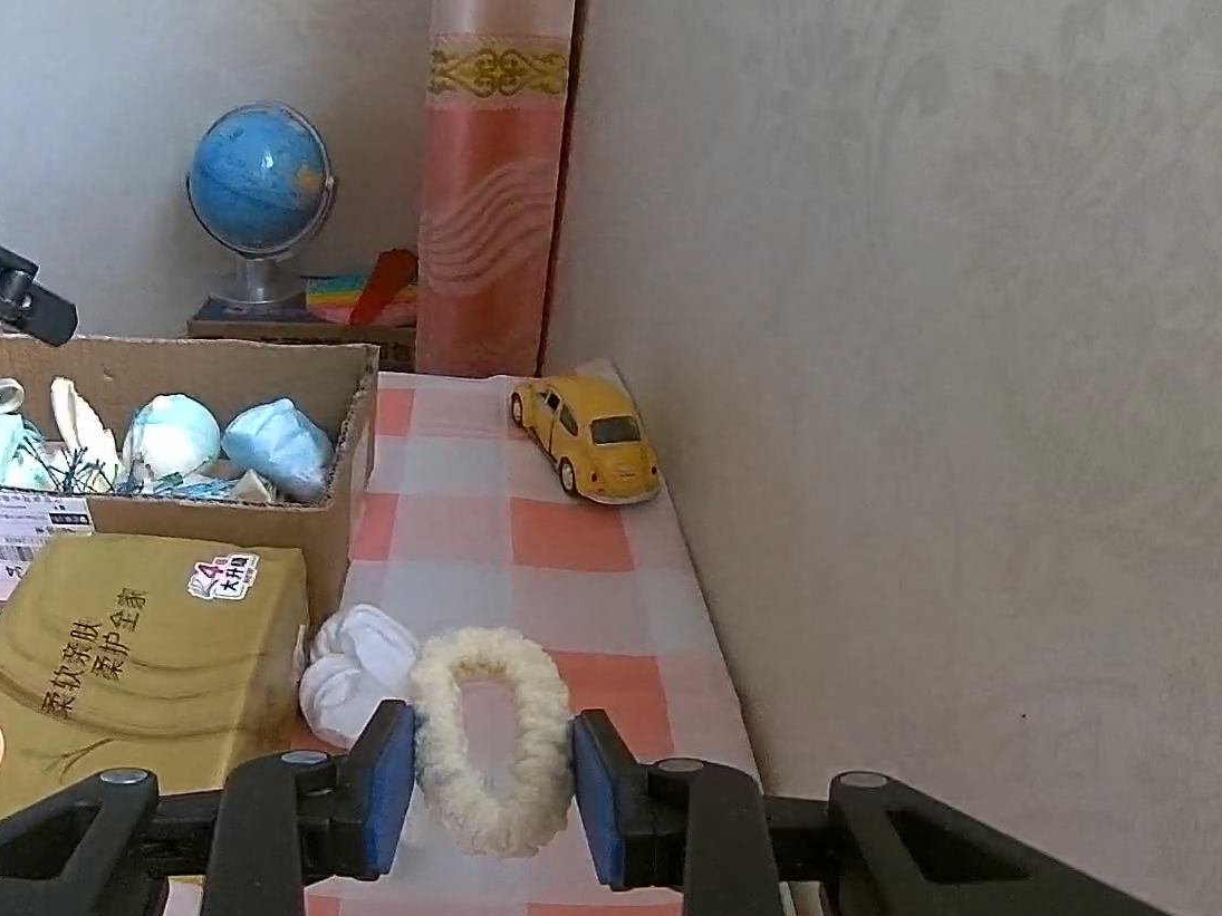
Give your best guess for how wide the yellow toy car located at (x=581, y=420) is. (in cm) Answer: About 5.1 cm.
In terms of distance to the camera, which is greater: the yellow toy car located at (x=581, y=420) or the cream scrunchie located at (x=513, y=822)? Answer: The yellow toy car.
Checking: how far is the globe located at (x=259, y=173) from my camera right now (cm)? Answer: About 99.0 cm.
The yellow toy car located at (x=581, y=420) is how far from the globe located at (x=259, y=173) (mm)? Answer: About 794 mm.
